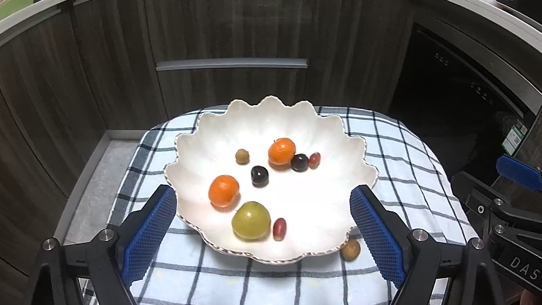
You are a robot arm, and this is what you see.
Tell me if the brown-orange round fruit at pixel (224, 187) would slide into a 5.4 cm opening without touching the sides.
A. No
B. Yes

B. Yes

What depth would a depth sensor at the camera report for the yellow-green fruit at pixel (251, 220)?
A. 11.9 cm
B. 25.1 cm
C. 17.3 cm

B. 25.1 cm

How far does the camera sit from the brown-orange round fruit at pixel (224, 187)?
A. 60.2 cm
B. 13.8 cm
C. 6.6 cm
D. 28.8 cm

D. 28.8 cm

